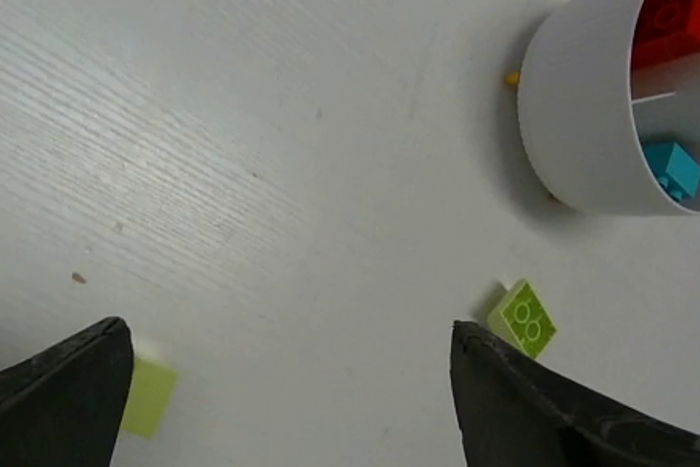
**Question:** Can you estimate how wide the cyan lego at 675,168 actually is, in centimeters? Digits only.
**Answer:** 2.4

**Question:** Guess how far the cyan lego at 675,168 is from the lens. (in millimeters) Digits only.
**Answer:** 349

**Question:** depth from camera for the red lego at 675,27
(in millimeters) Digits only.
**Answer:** 312

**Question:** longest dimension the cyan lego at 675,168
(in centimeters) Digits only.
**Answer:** 4.0

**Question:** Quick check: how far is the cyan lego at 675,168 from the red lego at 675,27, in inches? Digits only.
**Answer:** 3.1

